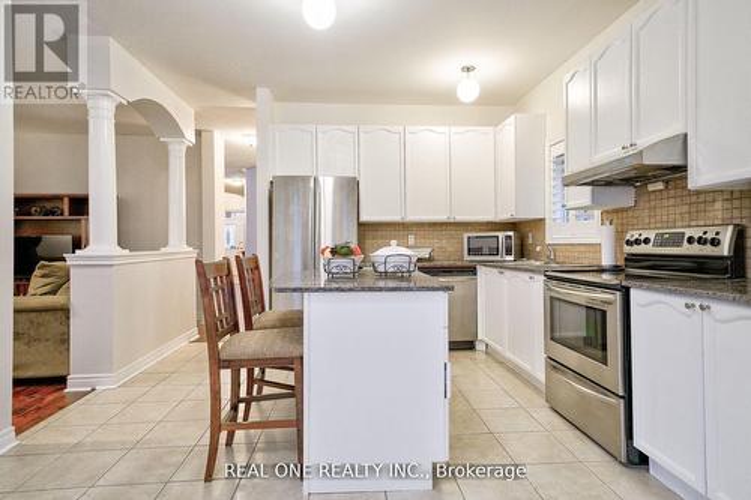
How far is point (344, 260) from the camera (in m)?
2.250
